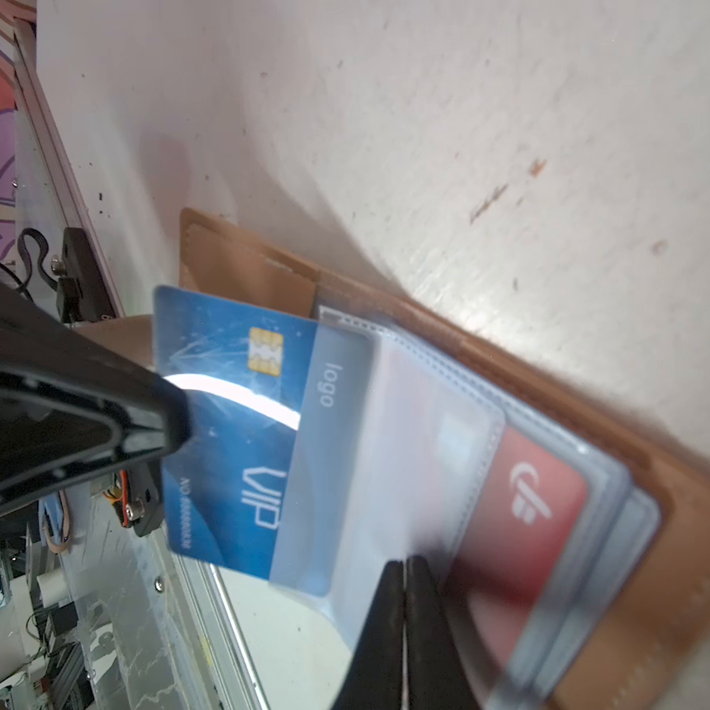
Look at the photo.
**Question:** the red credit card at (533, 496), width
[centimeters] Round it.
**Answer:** 2 centimeters.

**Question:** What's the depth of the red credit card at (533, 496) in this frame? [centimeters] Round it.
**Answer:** 7 centimeters.

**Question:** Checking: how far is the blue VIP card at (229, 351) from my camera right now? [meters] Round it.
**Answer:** 0.10 meters.

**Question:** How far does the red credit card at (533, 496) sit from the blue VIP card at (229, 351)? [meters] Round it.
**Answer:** 0.08 meters.

